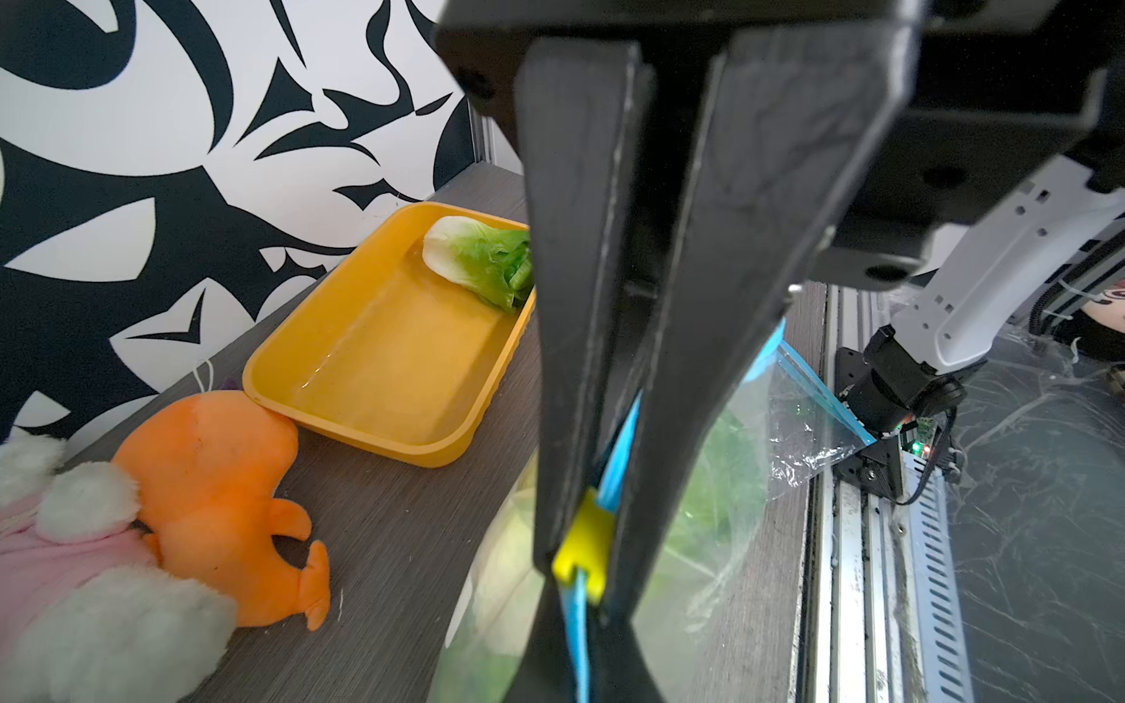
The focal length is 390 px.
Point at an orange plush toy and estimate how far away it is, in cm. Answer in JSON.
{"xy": [208, 457], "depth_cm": 31.7}
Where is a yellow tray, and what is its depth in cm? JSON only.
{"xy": [384, 359], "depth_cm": 49.1}
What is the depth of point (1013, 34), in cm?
5.1
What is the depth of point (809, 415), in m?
0.48
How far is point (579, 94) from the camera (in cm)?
5.9
